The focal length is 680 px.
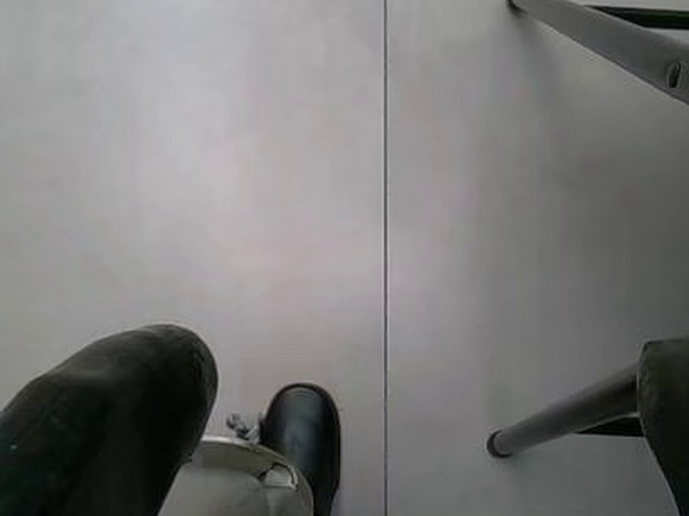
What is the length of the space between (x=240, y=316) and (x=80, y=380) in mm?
587

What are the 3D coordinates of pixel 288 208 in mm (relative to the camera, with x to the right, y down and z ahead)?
(-53, -48, 663)

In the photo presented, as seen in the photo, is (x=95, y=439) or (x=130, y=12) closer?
(x=95, y=439)

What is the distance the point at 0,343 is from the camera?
0.662 metres

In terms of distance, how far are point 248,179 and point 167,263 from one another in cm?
11.2

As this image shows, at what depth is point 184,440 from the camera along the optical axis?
9.5 centimetres

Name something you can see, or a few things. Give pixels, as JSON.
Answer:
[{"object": "black folding seat", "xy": [637, 71]}]

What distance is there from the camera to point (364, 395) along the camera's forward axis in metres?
0.649

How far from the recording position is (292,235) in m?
0.661

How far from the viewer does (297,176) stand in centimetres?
66.5

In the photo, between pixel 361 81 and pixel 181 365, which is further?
pixel 361 81

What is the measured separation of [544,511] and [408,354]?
199 millimetres

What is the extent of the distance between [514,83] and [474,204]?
12.5 centimetres

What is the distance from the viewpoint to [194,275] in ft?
2.166

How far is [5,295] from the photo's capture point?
0.665m

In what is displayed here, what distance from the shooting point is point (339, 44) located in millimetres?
675

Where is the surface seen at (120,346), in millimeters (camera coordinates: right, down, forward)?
(-29, 11, 89)

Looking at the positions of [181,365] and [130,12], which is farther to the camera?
[130,12]
